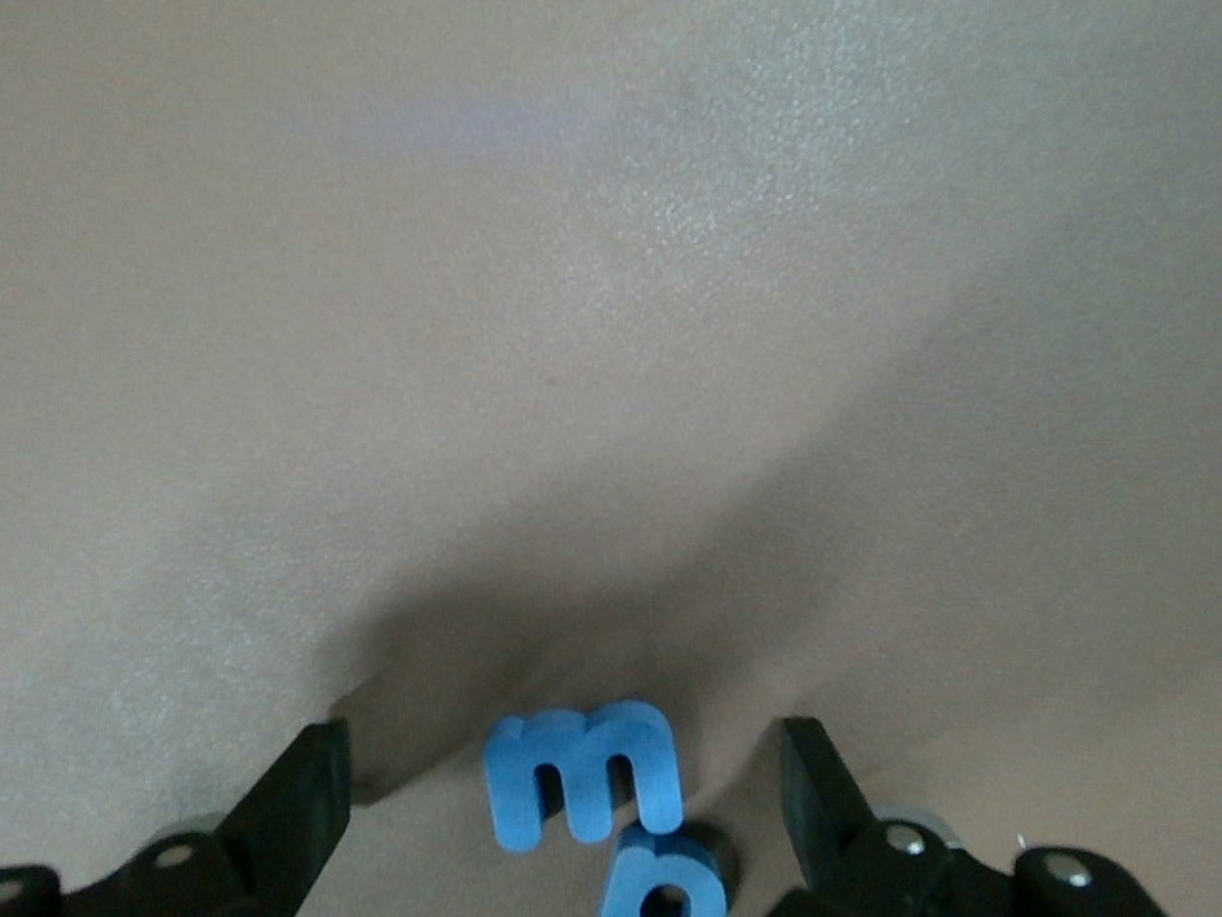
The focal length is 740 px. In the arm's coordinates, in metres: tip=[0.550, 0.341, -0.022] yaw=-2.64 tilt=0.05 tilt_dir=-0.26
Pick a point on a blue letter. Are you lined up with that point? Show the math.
Blue letter: pixel (566, 740)
Going straight down, the gripper lands at: (566, 730)
Error right in the image ≈ 0.002 m
Error up in the image ≈ 0.008 m
Image right, in the arm's axes = (cos(yaw), sin(yaw)) = (cos(-2.64), sin(-2.64)) = (-0.877, -0.481)
Image up, in the arm's axes = (-sin(yaw), cos(yaw)) = (0.481, -0.877)
Move = error right × image right + error up × image up = 0.002 × (-0.877, -0.481) + 0.008 × (0.481, -0.877) = (0.002, -0.008) m
New position = tip + move = (0.550, 0.341) + (0.002, -0.008) = (0.552, 0.333) m
Length of the move = √(0.002² + (-0.008)²) = 0.008 m
Lined up (within 0.02 m)? 0.008 < 0.02, so yes
